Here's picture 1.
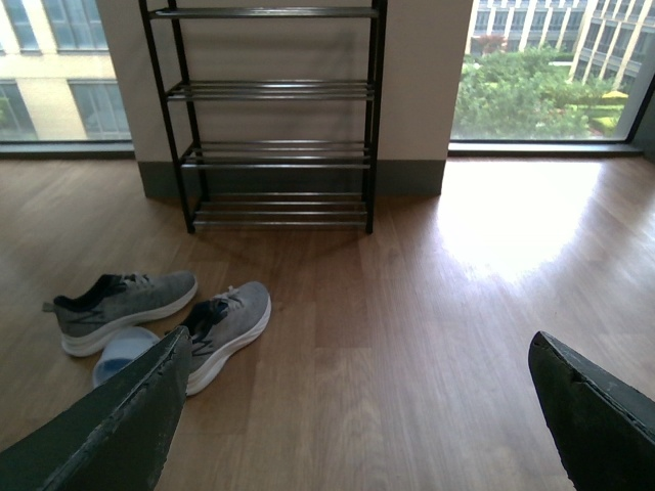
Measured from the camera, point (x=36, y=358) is 29 inches away.
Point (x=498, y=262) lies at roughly 39 inches from the camera.
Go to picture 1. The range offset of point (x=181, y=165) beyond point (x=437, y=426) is 17 inches.
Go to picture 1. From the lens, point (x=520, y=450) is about 23 inches away.
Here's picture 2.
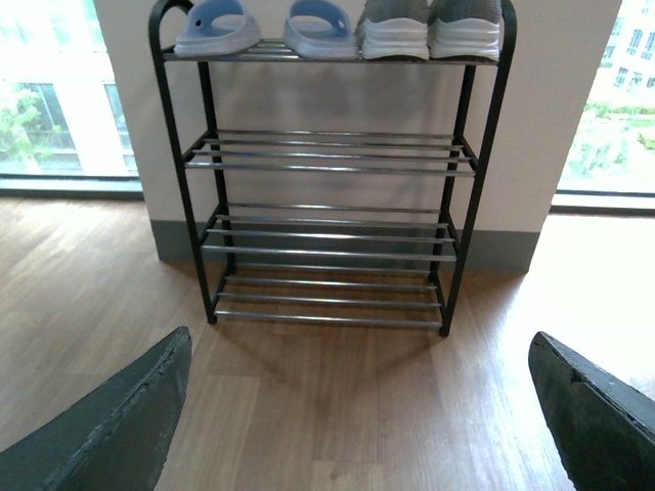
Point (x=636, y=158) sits 50 inches from the camera.
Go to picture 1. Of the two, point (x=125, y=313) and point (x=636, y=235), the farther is point (x=636, y=235).
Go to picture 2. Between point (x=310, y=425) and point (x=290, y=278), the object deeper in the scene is point (x=290, y=278).
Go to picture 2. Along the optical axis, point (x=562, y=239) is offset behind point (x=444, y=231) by 7 inches.
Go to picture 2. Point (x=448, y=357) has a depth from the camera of 30 inches.
